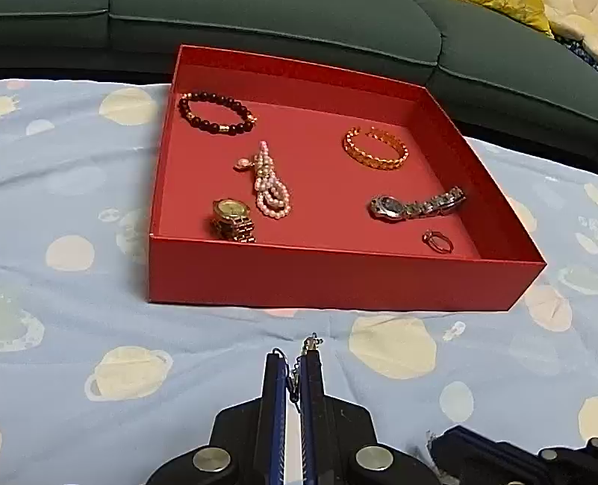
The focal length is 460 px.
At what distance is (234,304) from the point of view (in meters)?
0.246

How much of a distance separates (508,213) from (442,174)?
9.7cm

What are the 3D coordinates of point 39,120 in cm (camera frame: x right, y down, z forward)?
(-20.8, -10.0, 32.3)

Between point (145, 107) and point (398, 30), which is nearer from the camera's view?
point (145, 107)

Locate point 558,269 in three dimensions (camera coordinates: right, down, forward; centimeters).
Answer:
(22.4, 2.2, 35.4)

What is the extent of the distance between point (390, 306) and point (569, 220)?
0.915ft

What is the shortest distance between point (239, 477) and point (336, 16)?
36.68 inches

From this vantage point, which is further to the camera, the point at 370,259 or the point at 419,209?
the point at 419,209

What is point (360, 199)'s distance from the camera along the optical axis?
1.145ft

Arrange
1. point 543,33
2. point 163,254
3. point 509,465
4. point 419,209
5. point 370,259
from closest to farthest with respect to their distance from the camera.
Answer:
point 509,465 < point 163,254 < point 370,259 < point 419,209 < point 543,33

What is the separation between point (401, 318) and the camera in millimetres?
267

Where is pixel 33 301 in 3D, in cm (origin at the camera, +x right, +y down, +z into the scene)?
(-14.0, 3.1, 21.5)

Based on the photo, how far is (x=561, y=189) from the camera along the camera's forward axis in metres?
0.466

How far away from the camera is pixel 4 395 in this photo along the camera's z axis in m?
0.175

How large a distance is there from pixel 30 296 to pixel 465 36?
1.041 metres

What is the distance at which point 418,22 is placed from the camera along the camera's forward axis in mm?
924

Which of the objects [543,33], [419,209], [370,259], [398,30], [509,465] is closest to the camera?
[509,465]

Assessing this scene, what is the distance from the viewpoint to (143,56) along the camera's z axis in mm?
848

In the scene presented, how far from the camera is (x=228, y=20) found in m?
0.806

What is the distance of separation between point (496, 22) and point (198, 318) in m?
1.185

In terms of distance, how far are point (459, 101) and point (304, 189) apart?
0.807 m

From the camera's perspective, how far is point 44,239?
24.6 cm

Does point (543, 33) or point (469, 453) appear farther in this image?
point (543, 33)
